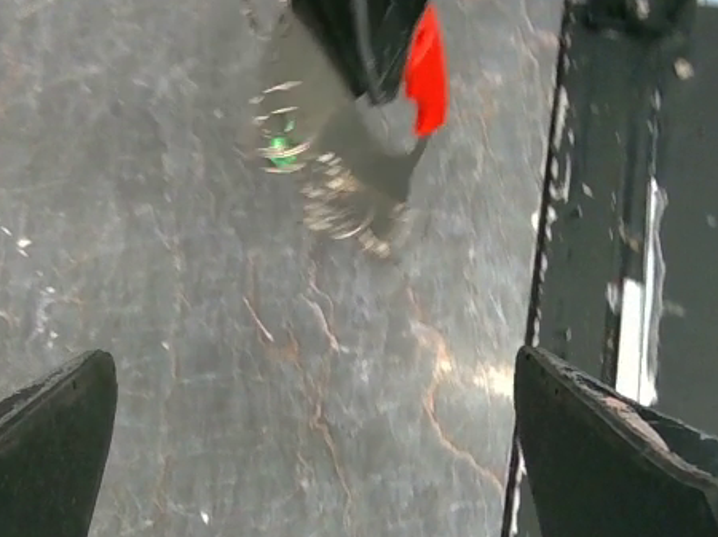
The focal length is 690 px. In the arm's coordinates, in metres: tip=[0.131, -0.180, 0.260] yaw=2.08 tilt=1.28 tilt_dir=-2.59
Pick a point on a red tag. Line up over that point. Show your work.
Red tag: at (425, 69)
Going straight down, the gripper lands at: (377, 483)
Offset right in the image ≈ 0.034 m
Offset up in the image ≈ 0.149 m
Image right, in the arm's axes = (cos(yaw), sin(yaw)) = (cos(2.08), sin(2.08)) = (-0.487, 0.873)
Image up, in the arm's axes = (-sin(yaw), cos(yaw)) = (-0.873, -0.487)
Move = offset right × image right + offset up × image up = 0.034 × (-0.487, 0.873) + 0.149 × (-0.873, -0.487) = (-0.147, -0.043) m
Goal = tip + move = (0.131, -0.180) + (-0.147, -0.043) = (-0.016, -0.223) m
Distance to move = √((-0.147)² + (-0.043)²) = 0.153 m
Lined up to begin with (within 0.02 m)? 0.153 ≥ 0.02, so no
